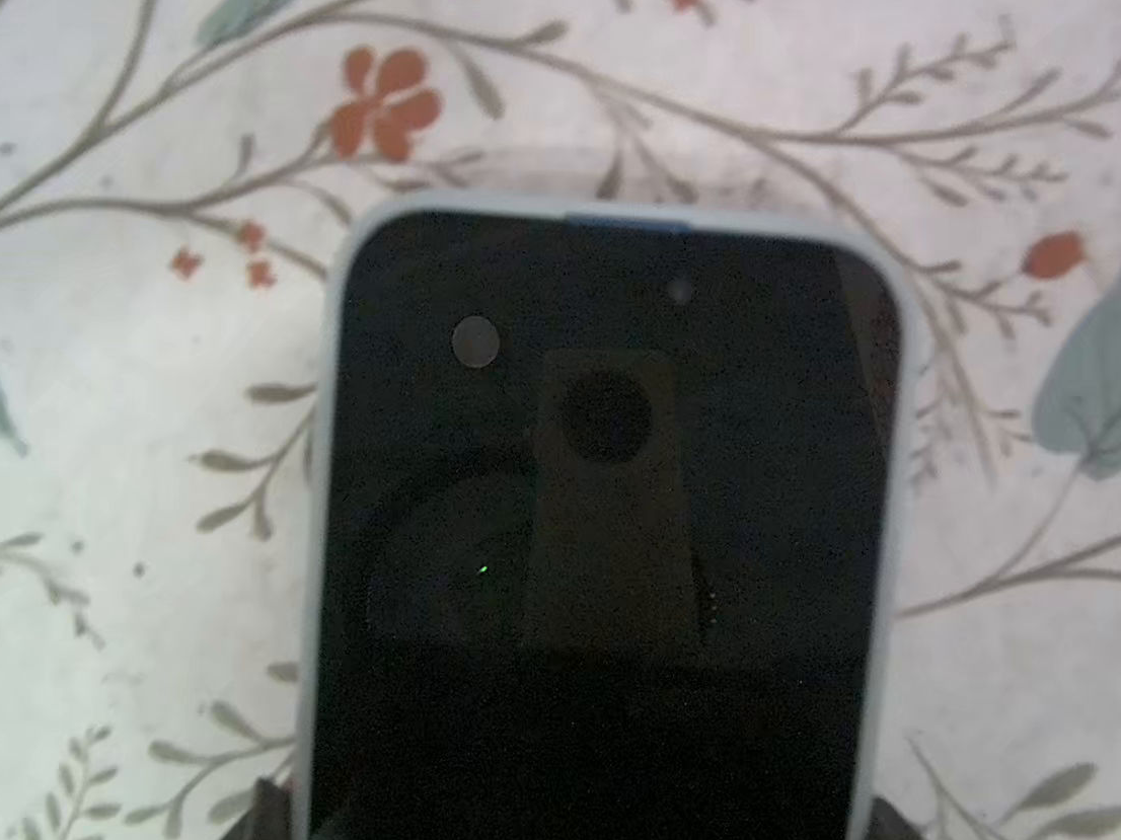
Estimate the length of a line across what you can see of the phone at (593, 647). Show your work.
Real span: about 7.3 cm
Endpoints: (306, 631), (882, 665)
Span in the image = sqrt((882 - 306)^2 + (665 - 631)^2) = 577 px
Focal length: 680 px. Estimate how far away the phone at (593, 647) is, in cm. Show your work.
Distance from the camera = focal length * real span / span in the image = 680 * 7.3 / 577 = 8.6 cm
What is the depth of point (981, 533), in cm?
9.5
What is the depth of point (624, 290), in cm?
8.4
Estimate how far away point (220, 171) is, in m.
0.095
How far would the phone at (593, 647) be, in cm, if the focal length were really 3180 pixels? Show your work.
Distance from the camera = focal length * real span / span in the image = 3180 * 7.3 / 577 = 40.2 cm
